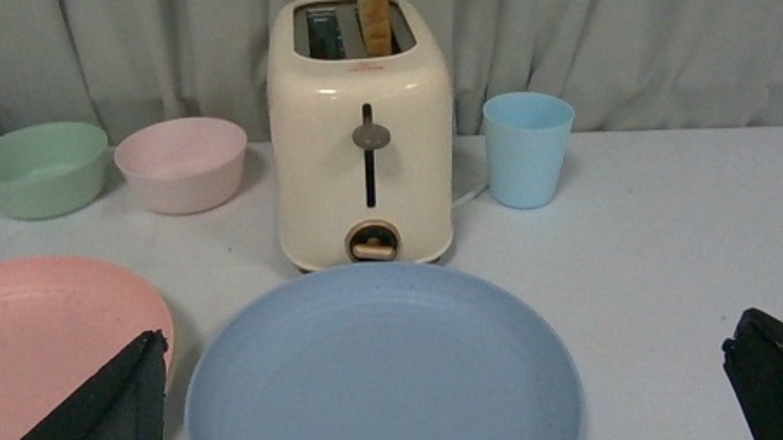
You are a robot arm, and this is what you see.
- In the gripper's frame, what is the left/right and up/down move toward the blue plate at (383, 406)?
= right: 0.4 cm, then down: 25.4 cm
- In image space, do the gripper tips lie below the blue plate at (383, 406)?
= no
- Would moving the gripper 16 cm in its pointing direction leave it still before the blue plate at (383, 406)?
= yes
